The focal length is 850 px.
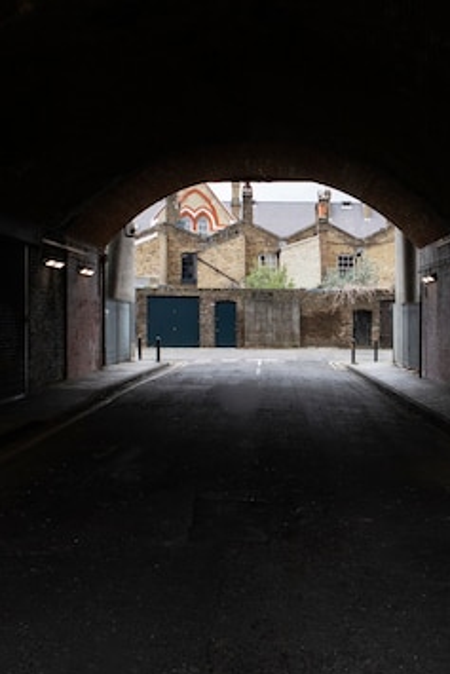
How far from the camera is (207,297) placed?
48.5m

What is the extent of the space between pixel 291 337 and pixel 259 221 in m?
29.1

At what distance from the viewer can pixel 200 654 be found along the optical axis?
4.40 m

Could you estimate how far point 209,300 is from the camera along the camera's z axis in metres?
48.5

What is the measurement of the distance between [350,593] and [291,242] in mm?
61851

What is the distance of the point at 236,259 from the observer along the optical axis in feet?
209

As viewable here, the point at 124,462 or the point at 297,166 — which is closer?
the point at 124,462

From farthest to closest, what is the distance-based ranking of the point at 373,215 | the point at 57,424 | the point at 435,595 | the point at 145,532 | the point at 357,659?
the point at 373,215, the point at 57,424, the point at 145,532, the point at 435,595, the point at 357,659

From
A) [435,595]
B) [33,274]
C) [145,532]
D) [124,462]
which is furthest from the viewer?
[33,274]

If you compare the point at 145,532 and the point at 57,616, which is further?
the point at 145,532

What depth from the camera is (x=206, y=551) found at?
630 cm

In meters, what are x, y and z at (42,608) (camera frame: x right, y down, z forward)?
(-1.06, 1.57, 5.11)

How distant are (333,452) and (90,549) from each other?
5.24 m

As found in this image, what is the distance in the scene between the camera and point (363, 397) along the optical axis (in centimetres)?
1901

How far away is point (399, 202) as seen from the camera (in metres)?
21.7

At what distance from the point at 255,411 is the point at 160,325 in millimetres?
33232

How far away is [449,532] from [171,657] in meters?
3.23

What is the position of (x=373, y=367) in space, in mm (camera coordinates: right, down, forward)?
(5017, 1012, 28670)

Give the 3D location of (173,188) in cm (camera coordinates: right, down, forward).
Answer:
(-152, -440, 2500)

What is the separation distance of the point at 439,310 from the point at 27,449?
12660 mm

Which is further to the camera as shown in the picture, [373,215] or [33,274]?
[373,215]

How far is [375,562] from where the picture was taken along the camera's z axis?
5987mm

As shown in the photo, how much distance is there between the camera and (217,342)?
48586 millimetres
